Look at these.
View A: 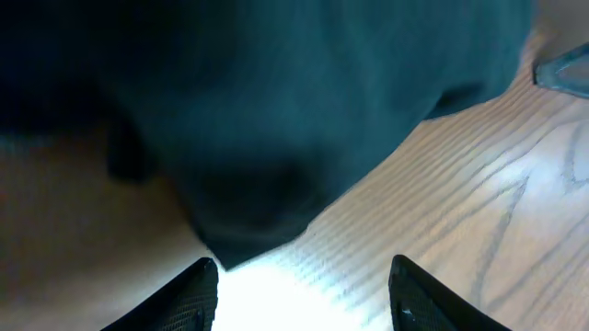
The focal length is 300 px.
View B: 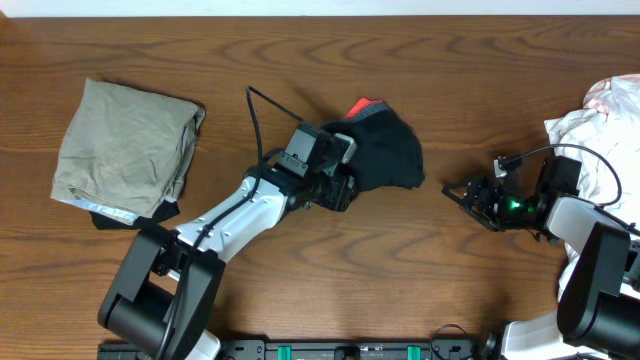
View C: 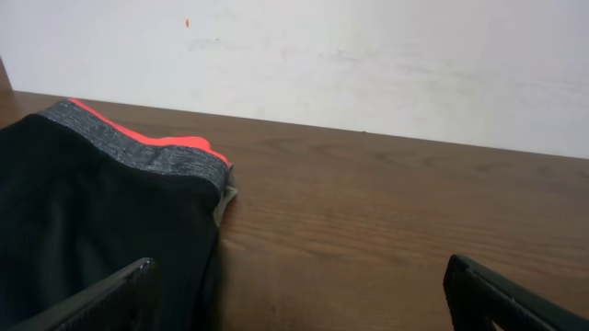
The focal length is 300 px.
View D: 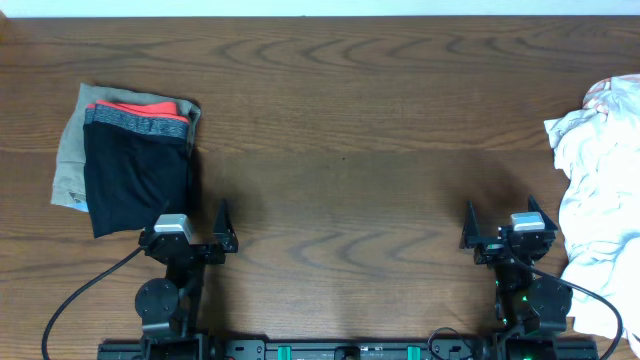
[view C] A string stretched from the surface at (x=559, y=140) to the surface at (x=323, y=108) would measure 514 mm.
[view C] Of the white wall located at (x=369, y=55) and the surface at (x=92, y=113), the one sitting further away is the white wall located at (x=369, y=55).
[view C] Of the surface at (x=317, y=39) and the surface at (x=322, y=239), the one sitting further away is the surface at (x=317, y=39).
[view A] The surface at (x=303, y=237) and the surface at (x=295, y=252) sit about 8 mm from each other.
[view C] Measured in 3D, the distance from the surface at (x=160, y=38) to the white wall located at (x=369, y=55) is 383 mm.
